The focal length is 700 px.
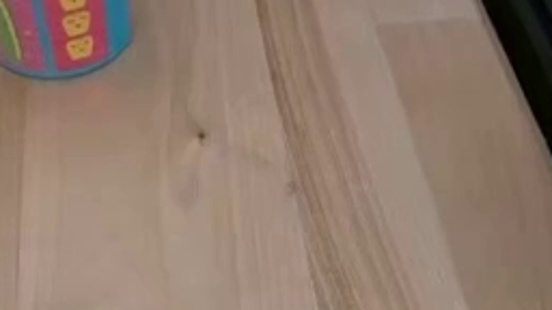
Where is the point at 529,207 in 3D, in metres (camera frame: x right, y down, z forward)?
(0.086, 0.019, 0.262)

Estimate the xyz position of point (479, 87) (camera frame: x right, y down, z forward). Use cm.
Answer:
(7.6, -2.5, 29.3)

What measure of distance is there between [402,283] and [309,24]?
11.9 centimetres

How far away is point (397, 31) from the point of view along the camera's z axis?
0.307 meters

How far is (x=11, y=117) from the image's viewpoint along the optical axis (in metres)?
0.254

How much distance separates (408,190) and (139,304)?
0.104 metres

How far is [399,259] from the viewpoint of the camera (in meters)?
0.242

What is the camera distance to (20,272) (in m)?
0.216

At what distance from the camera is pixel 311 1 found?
0.312 meters

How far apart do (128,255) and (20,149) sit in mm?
60

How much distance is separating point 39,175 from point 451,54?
16.9cm

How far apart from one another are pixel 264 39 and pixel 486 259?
0.395ft

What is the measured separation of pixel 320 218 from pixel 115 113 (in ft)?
0.281

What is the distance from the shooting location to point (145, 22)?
292mm

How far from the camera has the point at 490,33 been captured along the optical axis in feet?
1.022

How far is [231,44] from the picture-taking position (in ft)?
0.953

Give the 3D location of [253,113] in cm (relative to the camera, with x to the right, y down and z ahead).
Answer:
(-1.0, -1.5, 27.1)

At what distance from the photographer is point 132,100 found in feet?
0.874
